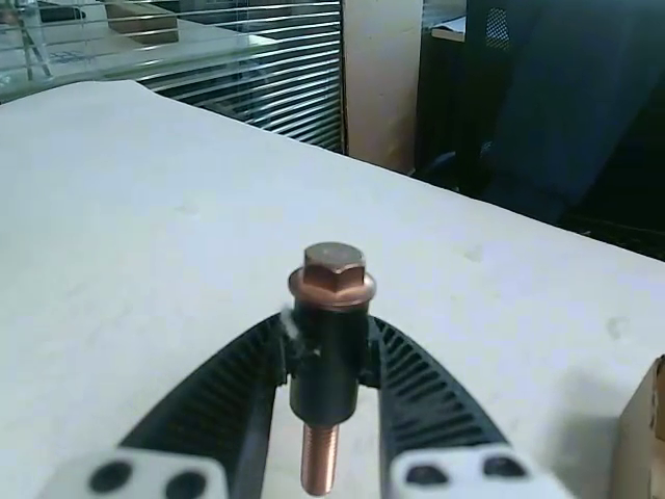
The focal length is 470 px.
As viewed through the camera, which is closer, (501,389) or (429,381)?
(429,381)

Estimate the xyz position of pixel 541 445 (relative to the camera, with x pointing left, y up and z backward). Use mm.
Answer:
(-107, -104, -251)

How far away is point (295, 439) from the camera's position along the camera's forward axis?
24.2 centimetres

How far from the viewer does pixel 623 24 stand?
507 millimetres

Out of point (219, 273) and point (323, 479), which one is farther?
point (219, 273)

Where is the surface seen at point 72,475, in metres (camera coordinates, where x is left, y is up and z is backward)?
(0.041, -0.035, -0.072)

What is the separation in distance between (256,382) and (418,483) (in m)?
0.04

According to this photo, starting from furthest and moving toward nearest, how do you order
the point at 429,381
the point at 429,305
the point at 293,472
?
the point at 429,305
the point at 293,472
the point at 429,381

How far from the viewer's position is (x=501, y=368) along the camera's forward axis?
0.29m

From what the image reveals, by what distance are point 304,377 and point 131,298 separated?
23.6cm

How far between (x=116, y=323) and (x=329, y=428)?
0.710ft

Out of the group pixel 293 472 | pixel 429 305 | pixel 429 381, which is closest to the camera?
pixel 429 381

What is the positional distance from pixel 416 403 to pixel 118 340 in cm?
24.4

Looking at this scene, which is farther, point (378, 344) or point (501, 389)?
point (501, 389)

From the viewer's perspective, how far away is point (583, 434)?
260 millimetres

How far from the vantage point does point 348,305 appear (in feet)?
0.38

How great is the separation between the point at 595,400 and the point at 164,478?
279 mm

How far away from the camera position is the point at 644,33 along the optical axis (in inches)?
19.83

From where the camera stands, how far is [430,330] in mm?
317

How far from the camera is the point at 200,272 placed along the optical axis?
349 millimetres

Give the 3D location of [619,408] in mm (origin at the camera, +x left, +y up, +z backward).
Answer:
(-164, -93, -277)

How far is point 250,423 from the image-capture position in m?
0.09
